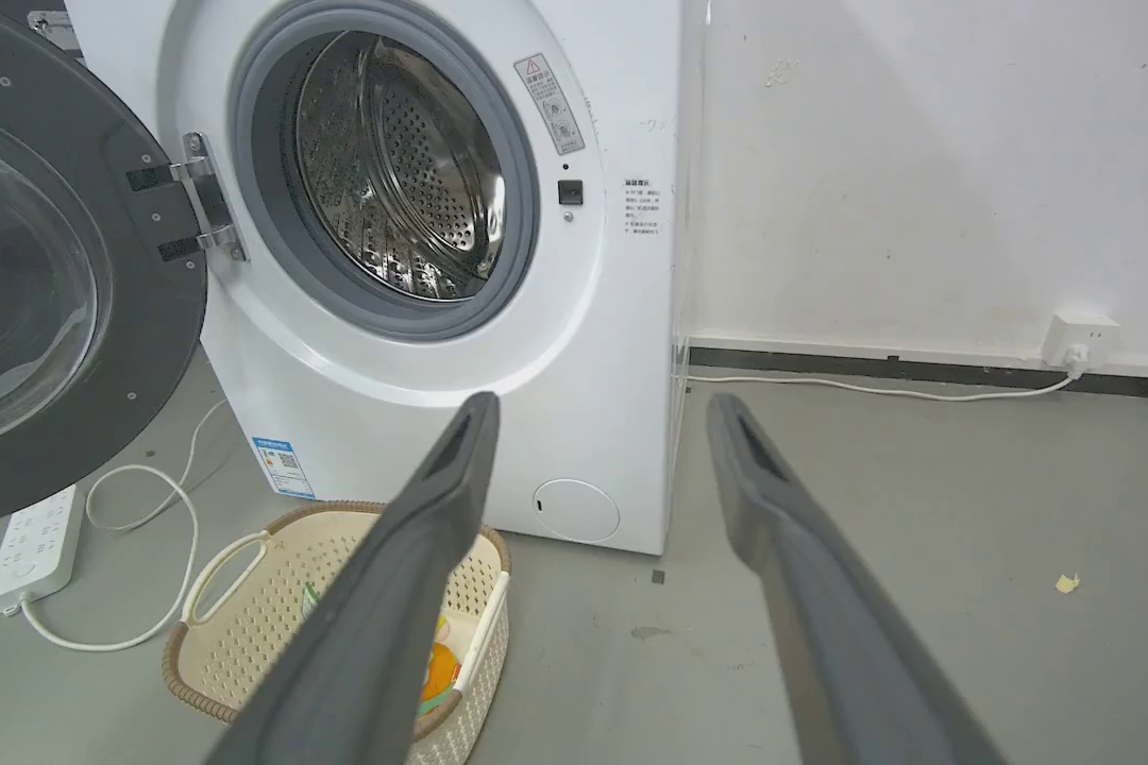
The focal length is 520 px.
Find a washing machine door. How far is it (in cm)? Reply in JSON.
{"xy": [29, 298], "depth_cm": 44.6}
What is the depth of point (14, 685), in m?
0.583
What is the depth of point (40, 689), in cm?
58.0
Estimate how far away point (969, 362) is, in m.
0.977
